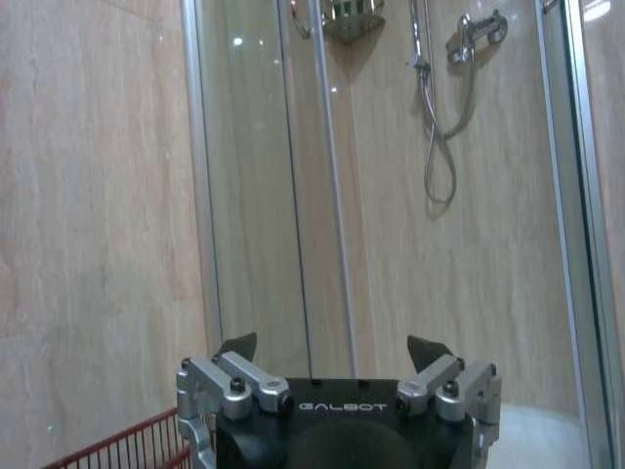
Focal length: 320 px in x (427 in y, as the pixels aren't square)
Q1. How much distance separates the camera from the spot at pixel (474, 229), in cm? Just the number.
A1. 119.1

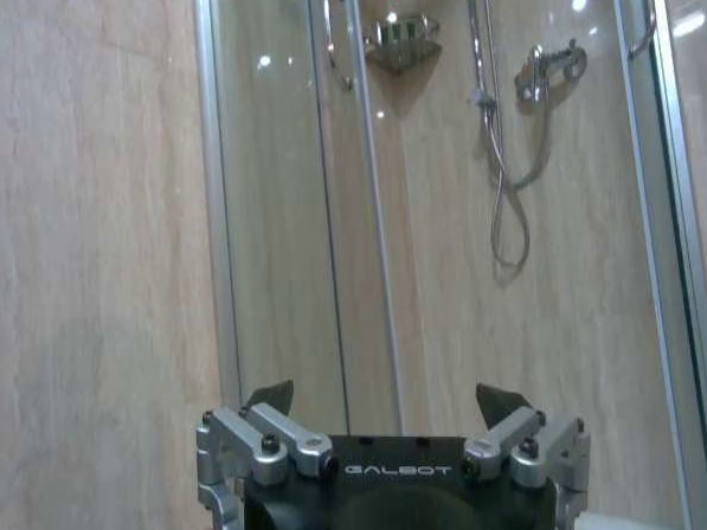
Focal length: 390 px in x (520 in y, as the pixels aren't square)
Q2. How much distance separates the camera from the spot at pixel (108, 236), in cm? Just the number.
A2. 79.5

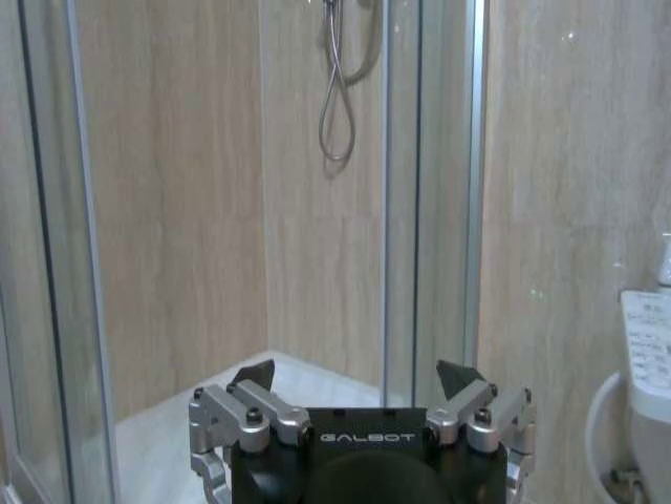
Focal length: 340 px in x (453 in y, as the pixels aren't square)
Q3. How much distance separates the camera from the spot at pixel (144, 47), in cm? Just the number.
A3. 99.3

